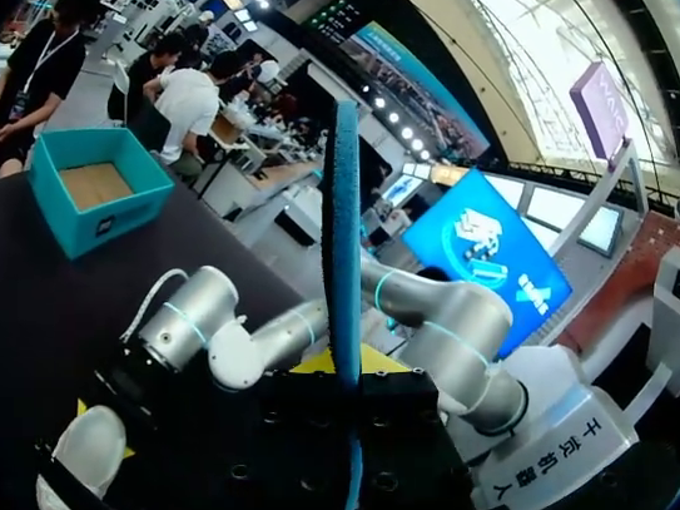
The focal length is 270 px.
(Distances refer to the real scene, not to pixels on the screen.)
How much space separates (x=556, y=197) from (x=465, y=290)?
3.460 m

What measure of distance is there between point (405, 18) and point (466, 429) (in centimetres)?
657.8

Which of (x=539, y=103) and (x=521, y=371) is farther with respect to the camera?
(x=539, y=103)

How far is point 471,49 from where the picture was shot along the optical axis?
144.03 inches

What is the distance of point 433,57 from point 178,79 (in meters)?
5.529

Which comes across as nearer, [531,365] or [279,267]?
[531,365]

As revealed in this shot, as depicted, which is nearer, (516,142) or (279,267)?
(279,267)

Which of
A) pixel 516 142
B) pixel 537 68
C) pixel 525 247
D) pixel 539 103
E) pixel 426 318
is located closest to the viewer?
pixel 426 318

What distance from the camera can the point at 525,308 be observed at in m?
1.314

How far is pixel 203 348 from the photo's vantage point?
389mm

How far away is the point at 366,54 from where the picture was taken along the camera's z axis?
4790mm

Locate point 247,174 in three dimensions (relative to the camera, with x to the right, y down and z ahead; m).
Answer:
(-0.913, -0.772, 2.398)

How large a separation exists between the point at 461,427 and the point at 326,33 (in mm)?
7120

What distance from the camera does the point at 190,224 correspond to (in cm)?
82.7

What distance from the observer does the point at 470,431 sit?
0.420m

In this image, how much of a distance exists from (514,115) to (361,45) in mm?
3788

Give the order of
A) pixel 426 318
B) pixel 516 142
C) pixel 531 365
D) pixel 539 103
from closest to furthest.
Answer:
pixel 426 318, pixel 531 365, pixel 539 103, pixel 516 142

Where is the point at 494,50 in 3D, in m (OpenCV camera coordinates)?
(3.053, -4.075, 3.438)

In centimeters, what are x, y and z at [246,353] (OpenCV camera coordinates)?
(-16.0, 16.9, 40.9)

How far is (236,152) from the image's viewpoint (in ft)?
7.162

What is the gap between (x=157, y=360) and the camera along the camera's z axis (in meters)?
0.308

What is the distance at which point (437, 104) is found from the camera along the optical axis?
4979 mm

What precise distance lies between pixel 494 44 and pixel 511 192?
3.256 metres
